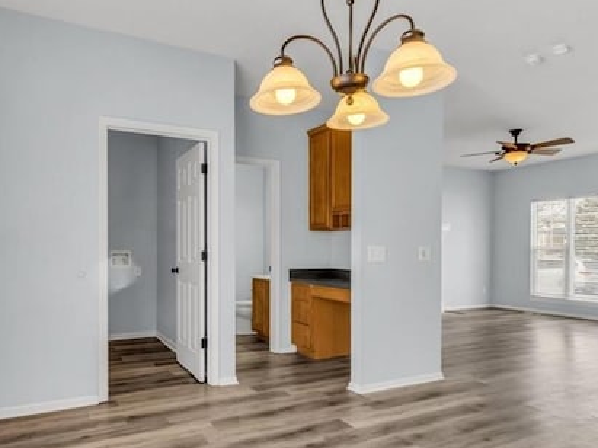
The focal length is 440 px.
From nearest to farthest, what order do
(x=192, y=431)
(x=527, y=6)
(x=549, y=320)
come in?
(x=192, y=431)
(x=527, y=6)
(x=549, y=320)

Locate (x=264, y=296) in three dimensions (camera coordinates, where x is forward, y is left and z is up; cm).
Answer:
(534, 45, -89)

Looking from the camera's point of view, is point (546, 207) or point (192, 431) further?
point (546, 207)

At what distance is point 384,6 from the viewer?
3038 millimetres

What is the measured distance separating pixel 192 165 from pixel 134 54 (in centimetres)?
101

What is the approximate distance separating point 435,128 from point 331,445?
9.23ft

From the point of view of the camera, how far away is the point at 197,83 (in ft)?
11.7

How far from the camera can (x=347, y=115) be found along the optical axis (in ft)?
7.04

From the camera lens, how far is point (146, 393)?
3.31 meters

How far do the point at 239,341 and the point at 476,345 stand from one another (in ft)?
9.48

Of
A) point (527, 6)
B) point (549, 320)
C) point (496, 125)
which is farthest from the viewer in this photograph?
point (549, 320)

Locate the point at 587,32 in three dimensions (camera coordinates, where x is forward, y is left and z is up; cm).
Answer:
(359, -213, 143)

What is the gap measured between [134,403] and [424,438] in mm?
2013

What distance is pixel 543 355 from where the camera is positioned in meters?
5.07

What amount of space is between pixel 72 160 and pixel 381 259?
2552mm

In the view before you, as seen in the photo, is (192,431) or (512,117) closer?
(192,431)

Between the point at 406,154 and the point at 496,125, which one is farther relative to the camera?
the point at 496,125

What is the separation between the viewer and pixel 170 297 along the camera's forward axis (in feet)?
15.8

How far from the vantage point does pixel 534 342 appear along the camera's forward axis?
5.77 meters

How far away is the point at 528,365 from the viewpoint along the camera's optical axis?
4.61m

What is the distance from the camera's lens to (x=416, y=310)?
3885 millimetres

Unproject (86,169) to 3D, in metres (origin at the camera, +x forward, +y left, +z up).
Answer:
(3.08, 1.58, 0.40)

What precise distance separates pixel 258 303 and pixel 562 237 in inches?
230
